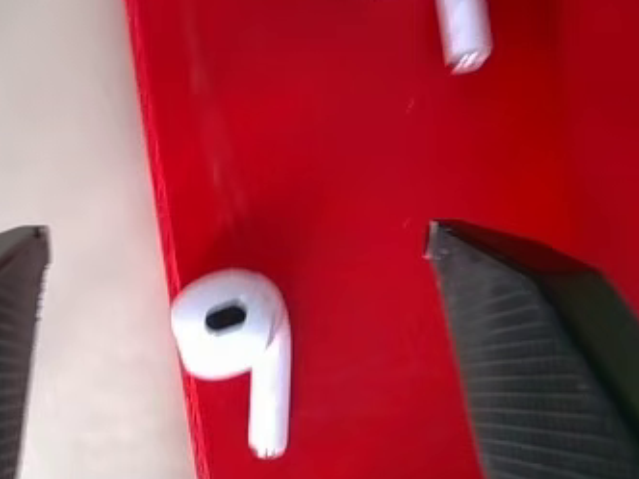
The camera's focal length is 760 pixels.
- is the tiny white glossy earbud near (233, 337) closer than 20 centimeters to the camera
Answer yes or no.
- Yes.
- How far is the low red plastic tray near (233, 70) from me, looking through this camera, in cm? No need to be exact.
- Looks like 13 centimeters.
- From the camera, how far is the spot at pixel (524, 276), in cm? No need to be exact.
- The spot at pixel (524, 276) sits about 8 centimeters away.
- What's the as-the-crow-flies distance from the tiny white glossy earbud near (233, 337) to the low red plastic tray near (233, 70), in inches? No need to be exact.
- It's about 2 inches.
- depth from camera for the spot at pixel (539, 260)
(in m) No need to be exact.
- About 0.09 meters.
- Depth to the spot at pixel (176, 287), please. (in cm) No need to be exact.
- It's about 13 centimeters away.
